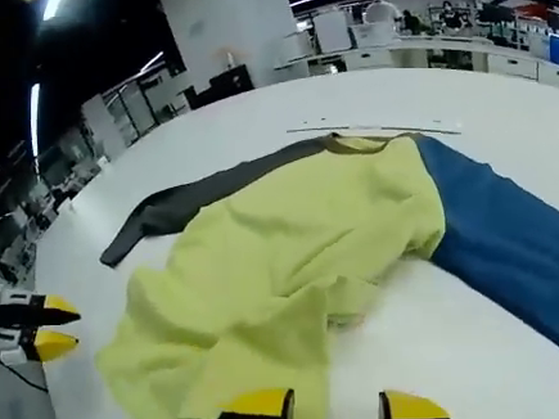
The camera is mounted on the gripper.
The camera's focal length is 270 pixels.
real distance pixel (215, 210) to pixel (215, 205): 1 cm.
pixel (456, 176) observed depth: 22 cm.
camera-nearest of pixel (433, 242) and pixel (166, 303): Pixel (433, 242).
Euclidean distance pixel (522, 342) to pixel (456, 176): 17 cm.
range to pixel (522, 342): 9 cm.
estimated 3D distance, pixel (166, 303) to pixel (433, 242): 22 cm.
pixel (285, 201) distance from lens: 28 cm.
